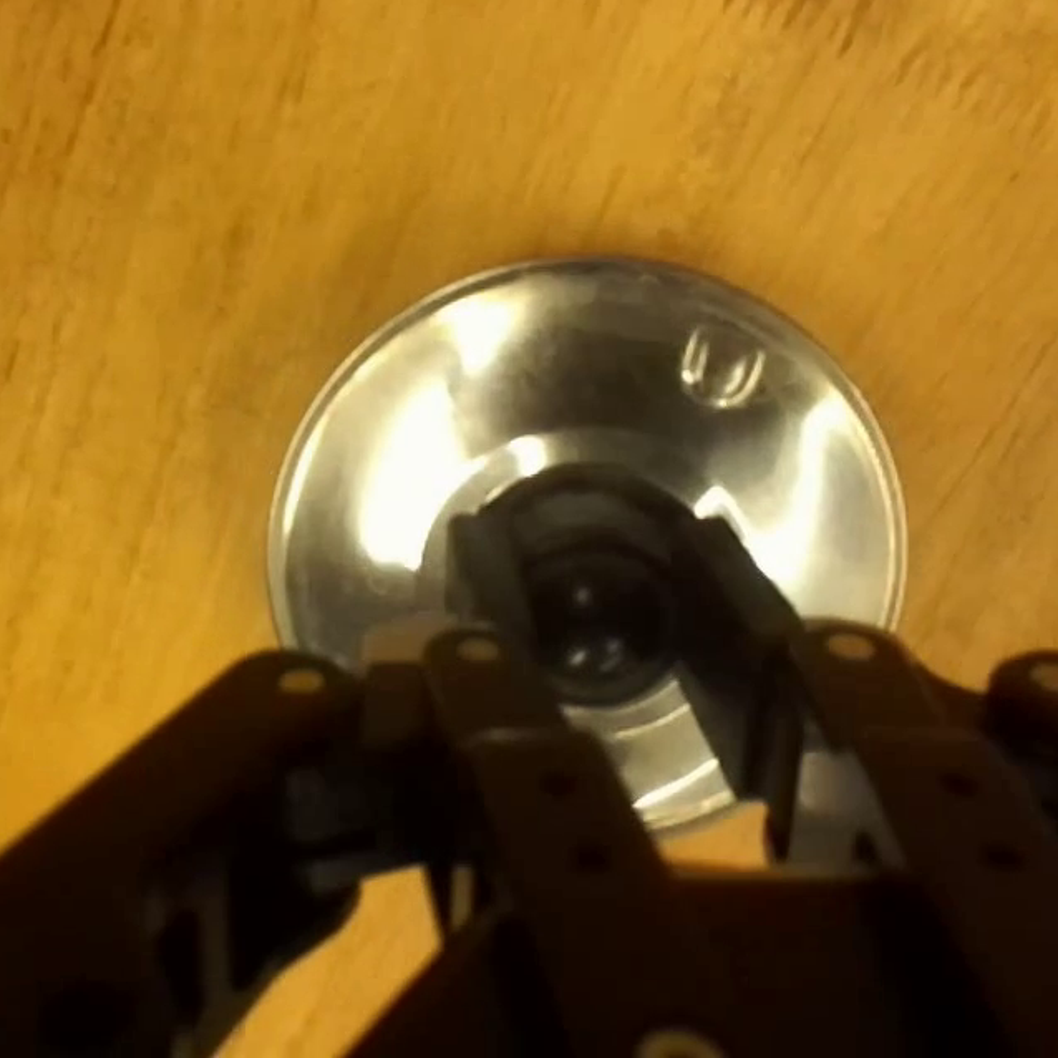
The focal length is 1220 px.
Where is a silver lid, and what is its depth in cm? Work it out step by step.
Position in the image: (572, 359)
Endpoints: (281, 476), (880, 430)
Size in pixels = √((880 − 281)² + (476 − 430)²) = 601 px
Real size ≈ 9.2 cm
Distance = focal length × real size / size in pixels = 1220 × 9.2 / 601 = 18.7 cm
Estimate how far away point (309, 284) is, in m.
0.195
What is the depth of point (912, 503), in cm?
20.2
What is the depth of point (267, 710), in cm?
11.5
